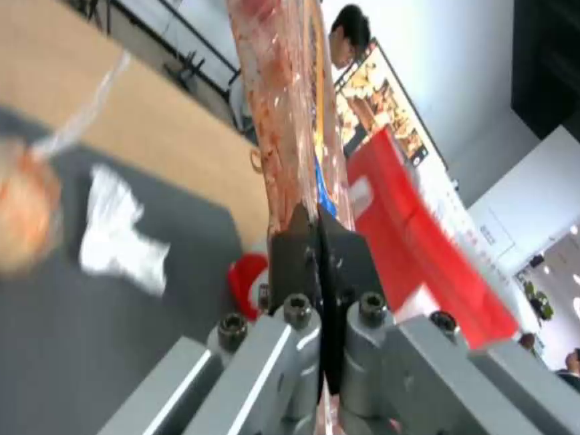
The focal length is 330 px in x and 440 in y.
Operator: Which has more distance from the camera: the surface at <200, 284> or the surface at <550, 231>?
Robot: The surface at <550, 231>
Operator: Camera-to-surface at <325, 124> range?
Robot: 0.16 m
Operator: Is the surface at <465, 137> at a shallower depth than the surface at <413, 87>? Return a boolean.
Robot: False
Operator: Say whether the surface at <505, 42> is located less than 10 m from the camera that shot this. Return a boolean.
Robot: True
Operator: What depth would a depth sensor at the camera report for the surface at <196, 85>?
Robot: 3.01 m
Operator: Compute the norm of the vector from the surface at <413, 87> to the surface at <550, 231>.
Robot: 2.59 m
Operator: Please give distance of the surface at <196, 85> from the surface at <505, 42>.
Robot: 4.52 m
